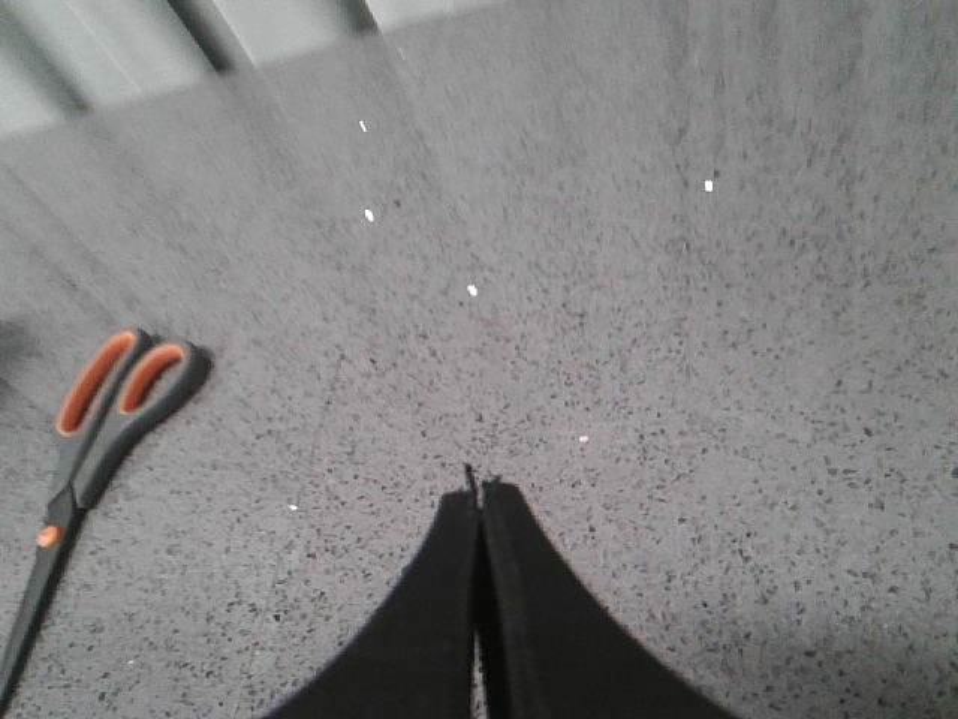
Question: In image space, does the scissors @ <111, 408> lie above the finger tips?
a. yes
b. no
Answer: a

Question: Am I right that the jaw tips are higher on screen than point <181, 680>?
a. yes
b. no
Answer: a

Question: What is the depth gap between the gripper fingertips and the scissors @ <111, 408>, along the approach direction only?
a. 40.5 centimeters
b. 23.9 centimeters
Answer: b

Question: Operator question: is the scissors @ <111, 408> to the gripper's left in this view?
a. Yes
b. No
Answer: a

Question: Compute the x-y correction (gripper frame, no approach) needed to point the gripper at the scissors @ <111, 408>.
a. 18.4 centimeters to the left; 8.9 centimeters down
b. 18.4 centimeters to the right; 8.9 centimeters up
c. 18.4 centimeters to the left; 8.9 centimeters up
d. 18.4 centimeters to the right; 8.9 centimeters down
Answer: a

